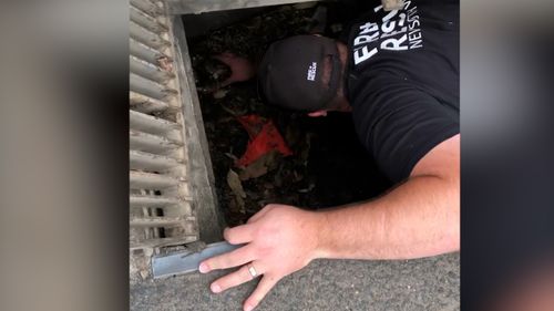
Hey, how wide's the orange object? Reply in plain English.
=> 0.13 m or so.
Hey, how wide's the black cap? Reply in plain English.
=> 0.18 m or so.
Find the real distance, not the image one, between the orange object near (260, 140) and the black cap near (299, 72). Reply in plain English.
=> That's roughly 0.19 m.
